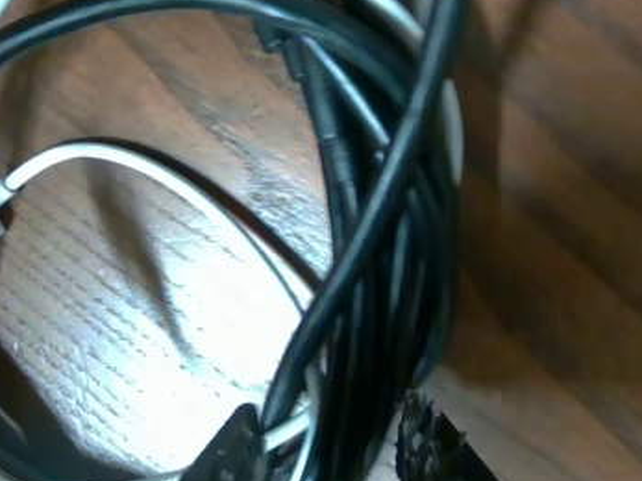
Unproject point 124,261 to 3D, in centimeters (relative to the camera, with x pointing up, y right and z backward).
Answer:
(-0.4, -4.0, -12.2)

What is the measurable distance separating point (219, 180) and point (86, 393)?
0.057m

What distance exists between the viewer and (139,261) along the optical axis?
121 millimetres

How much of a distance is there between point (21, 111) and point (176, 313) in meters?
0.052

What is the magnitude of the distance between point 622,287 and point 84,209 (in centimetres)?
10.2

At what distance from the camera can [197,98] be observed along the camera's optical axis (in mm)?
111

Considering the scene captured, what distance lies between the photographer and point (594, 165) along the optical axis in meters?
0.097

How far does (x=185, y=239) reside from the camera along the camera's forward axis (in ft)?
0.385

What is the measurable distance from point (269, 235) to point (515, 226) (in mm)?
44

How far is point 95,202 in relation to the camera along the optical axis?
12.1 centimetres

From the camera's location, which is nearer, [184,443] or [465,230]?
[465,230]

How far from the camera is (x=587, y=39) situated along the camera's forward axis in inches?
3.71

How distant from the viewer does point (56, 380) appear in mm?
131

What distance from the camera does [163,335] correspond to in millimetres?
123

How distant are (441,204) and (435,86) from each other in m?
0.020

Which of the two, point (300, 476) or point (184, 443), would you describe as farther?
point (184, 443)

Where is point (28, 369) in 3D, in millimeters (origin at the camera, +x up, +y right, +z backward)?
(-29, -65, -133)

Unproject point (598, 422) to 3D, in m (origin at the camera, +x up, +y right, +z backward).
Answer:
(-0.032, 0.049, -0.105)

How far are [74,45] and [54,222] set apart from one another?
3.6 cm

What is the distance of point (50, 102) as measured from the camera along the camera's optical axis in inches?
4.68
